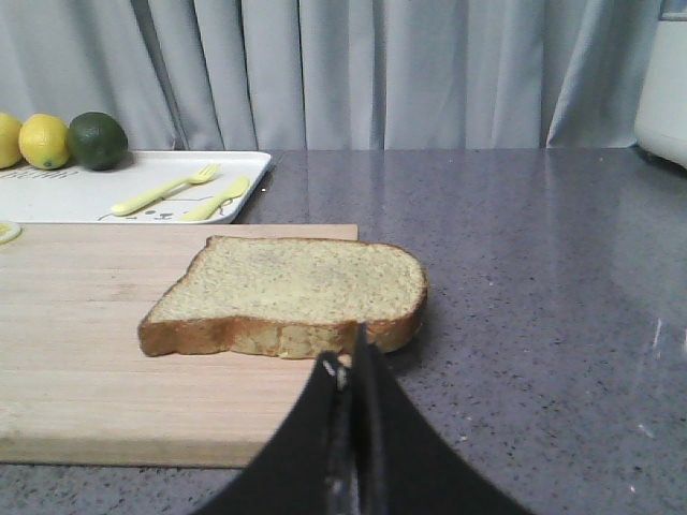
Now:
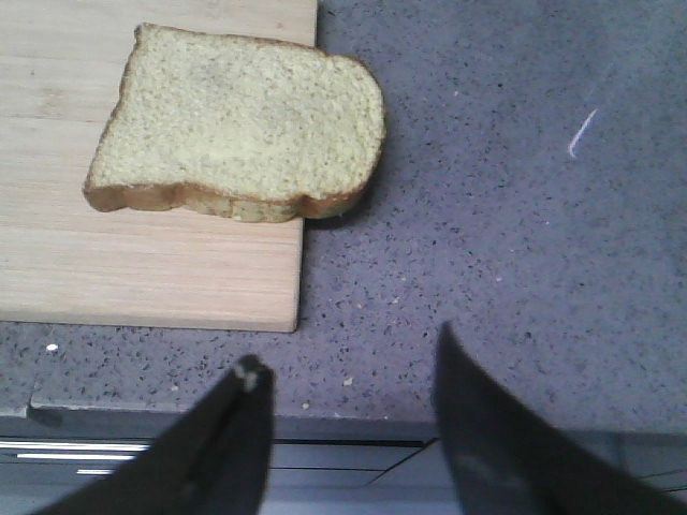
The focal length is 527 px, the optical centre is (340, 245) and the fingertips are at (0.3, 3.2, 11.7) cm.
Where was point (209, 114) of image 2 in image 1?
[264, 277]
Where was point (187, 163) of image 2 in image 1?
[239, 305]
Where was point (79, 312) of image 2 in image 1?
[105, 437]
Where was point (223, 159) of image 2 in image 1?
[274, 301]
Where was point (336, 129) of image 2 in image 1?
[379, 282]
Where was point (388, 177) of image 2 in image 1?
[436, 340]
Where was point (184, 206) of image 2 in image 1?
[232, 348]
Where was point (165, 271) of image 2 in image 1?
[205, 399]
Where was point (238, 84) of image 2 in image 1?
[290, 261]
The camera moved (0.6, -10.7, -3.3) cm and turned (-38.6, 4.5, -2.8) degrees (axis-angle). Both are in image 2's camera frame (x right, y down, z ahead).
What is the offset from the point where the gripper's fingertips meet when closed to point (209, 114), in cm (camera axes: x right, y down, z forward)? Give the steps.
In image 1: (264, 277)
Lens distortion: small
Corrected for the turn = (264, 277) rotated by (38.6, -4.5, 2.8) degrees = (206, -136)
Parallax in y = -136 - 114 = -250 px
Pixels from centre = -136 - 245 = -381 px
Depth = (focal length * move down - pixels from centre * move ahead) / parallax = (527 * (-10.7) - (-381) * (-3.3)) / (-250) = (-5638.9 - 1257.3) / (-250) = -6896.2 / (-250) = 27.6 cm
Right of the camera = (x - centre x) * depth / focal length = (209 - 340) * 27.6 / 527 = -6.9 cm
Down from the camera = (y - centre y) * depth / focal length = (114 - 245) * 27.6 / 527 = -6.9 cm
Offset = (right, down, depth) - fingertips = (-6.9, -6.9, 27.6) - (0.3, 3.2, 11.7) = (-7.2, -10.1, 15.9) cm
Between the fingers? no
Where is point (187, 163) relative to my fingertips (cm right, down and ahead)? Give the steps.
In image 1: (239, 305)
Lens distortion: small
Corrected for the turn = (239, 305) rotated by (38.6, -4.5, 2.8) degrees = (178, -97)
Parallax in y = -97 - 163 = -260 px
Pixels from centre = -97 - 245 = -342 px
Depth = (focal length * move down - pixels from centre * move ahead) / parallax = (527 * (-10.7) - (-342) * (-3.3)) / (-260) = (-5638.9 - 1128.6) / (-260) = -6767.5 / (-260) = 26.0 cm
Right of the camera = (x - centre x) * depth / focal length = (187 - 340) * 26.0 / 527 = -7.5 cm
Down from the camera = (y - centre y) * depth / focal length = (163 - 245) * 26.0 / 527 = -4.0 cm
Offset = (right, down, depth) - fingertips = (-7.5, -4.0, 26.0) - (0.3, 3.2, 11.7) = (-7.8, -7.2, 14.3) cm
Between the fingers? no
